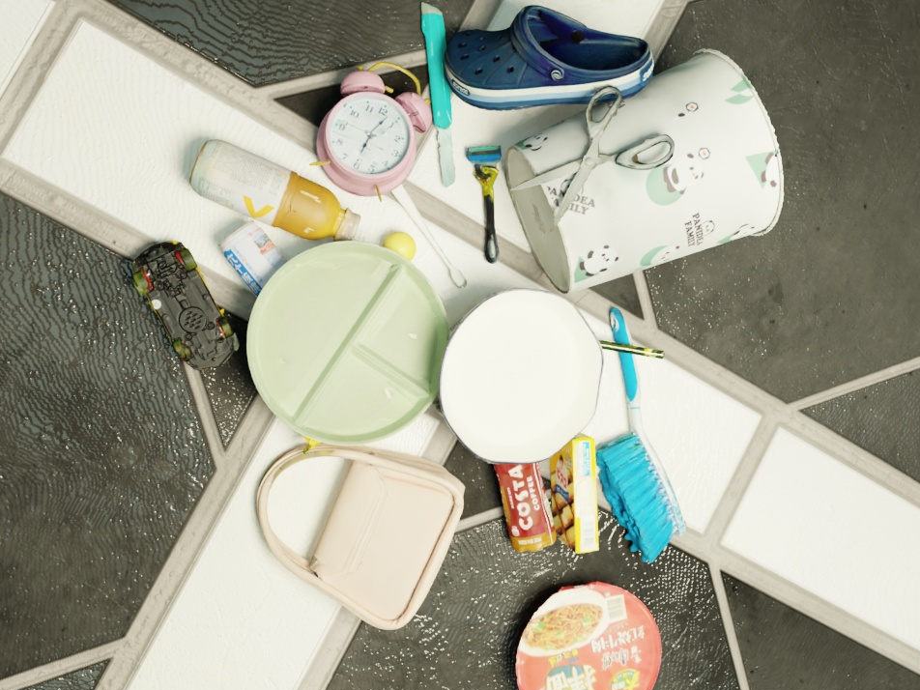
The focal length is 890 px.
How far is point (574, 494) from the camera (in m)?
1.08
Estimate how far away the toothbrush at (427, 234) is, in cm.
107.6
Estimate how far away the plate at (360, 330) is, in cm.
100.2
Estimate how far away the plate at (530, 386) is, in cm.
102.7
